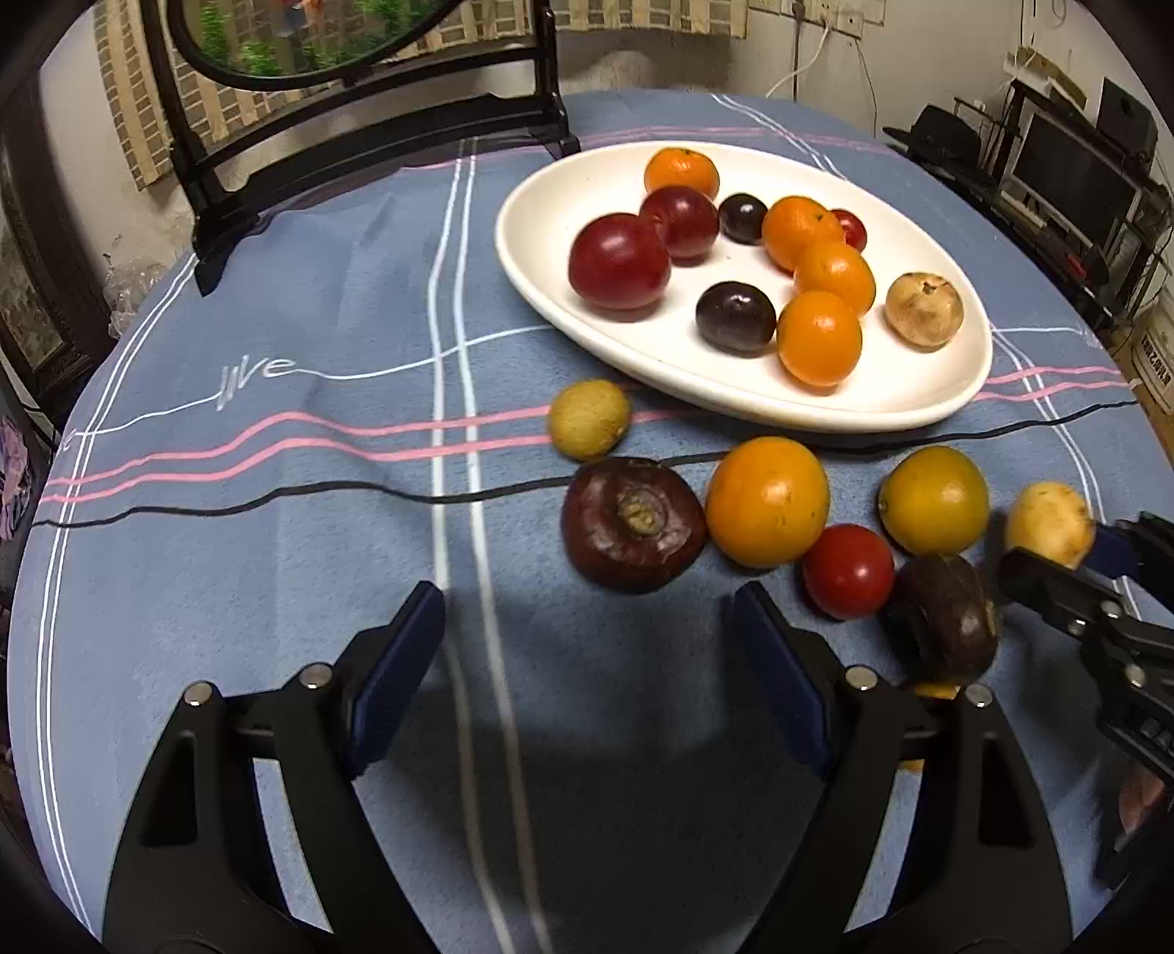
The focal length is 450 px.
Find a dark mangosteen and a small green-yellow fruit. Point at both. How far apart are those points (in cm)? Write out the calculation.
Dark mangosteen: at (631, 523), depth ≈ 12.2 cm
Small green-yellow fruit: at (589, 419), depth ≈ 14.1 cm
Offset in the image plane ≈ 3.2 cm
Depth offset = 14.1 - 12.2 = 1.9 cm
Straight-line distance = √(offset in the image plane² + depth offset²) = √(3.2² + 1.9²) = 3.7 cm
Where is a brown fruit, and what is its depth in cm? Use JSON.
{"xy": [924, 310], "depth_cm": 15.3}
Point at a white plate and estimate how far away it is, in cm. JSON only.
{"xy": [733, 389], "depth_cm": 12.3}
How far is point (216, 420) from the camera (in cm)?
17.2
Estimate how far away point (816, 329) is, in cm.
13.9
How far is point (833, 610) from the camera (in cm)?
10.8
